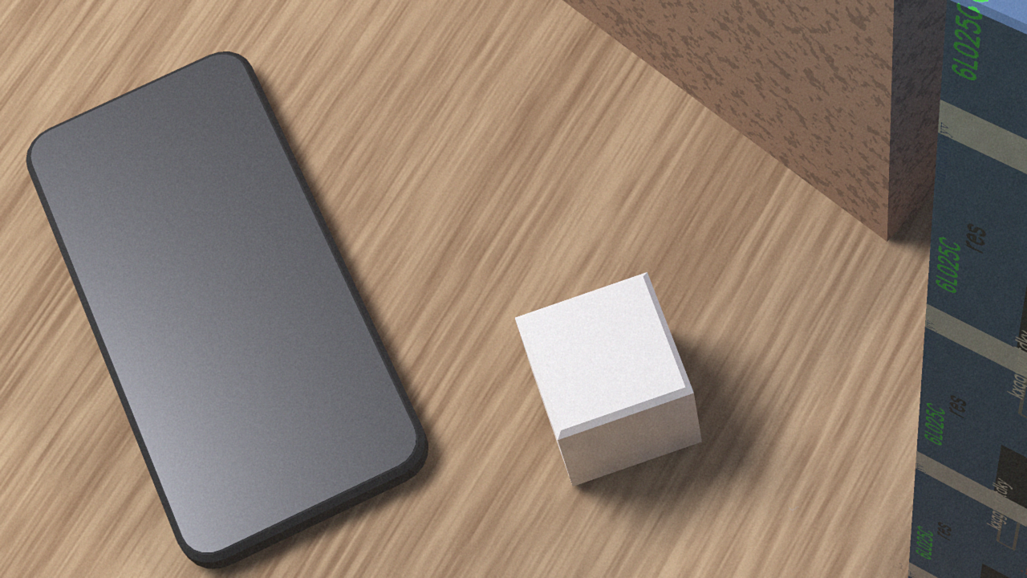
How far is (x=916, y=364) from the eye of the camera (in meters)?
0.559

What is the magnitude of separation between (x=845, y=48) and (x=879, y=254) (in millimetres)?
82

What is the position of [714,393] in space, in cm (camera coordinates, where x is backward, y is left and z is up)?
(-56.3, -5.1, -2.7)

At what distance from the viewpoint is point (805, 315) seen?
0.569 metres

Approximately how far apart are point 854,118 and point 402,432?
13.8 cm

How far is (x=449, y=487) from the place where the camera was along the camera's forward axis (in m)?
0.562

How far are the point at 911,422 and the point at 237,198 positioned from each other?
0.188m

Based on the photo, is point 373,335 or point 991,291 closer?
point 991,291

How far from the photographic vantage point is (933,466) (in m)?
0.410

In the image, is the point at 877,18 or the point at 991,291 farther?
the point at 877,18

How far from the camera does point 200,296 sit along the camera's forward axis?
586 millimetres

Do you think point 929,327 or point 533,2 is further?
point 533,2

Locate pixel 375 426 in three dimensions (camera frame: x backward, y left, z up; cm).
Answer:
(-56.3, 3.5, -3.5)

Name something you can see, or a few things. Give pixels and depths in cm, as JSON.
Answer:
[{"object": "block", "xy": [610, 379], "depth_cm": 53.1}]

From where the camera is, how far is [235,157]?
0.604 m

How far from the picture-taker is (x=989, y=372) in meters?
0.359

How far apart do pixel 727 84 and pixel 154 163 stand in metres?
0.158

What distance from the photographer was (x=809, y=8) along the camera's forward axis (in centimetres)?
50.7
